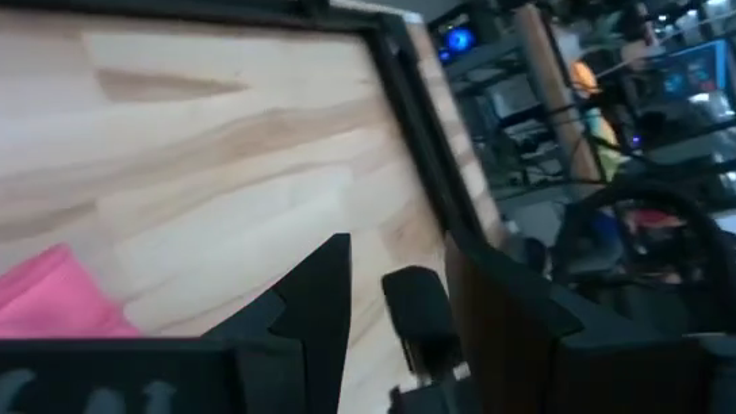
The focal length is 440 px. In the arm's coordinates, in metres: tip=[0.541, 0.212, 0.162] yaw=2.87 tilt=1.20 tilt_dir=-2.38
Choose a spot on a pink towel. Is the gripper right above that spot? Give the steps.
Pink towel: pixel (43, 301)
Where the gripper would land: (95, 341)
Gap right in the picture ≈ -0.026 m
Gap up in the picture ≈ 0.010 m
Picture right, in the arm's axes = (cos(yaw), sin(yaw)) = (cos(2.87), sin(2.87)) = (-0.963, 0.268)
Picture up, in the arm's axes = (-sin(yaw), cos(yaw)) = (-0.268, -0.963)
Move = gap right × picture right + gap up × picture up = -0.026 × (-0.963, 0.268) + 0.010 × (-0.268, -0.963) = (0.022, -0.017) m
New position = tip + move = (0.541, 0.212) + (0.022, -0.017) = (0.563, 0.195) m
Length of the move = √(0.022² + (-0.017)²) = 0.028 m
Lined up (within 0.02 m)? 0.028 ≥ 0.02, so no
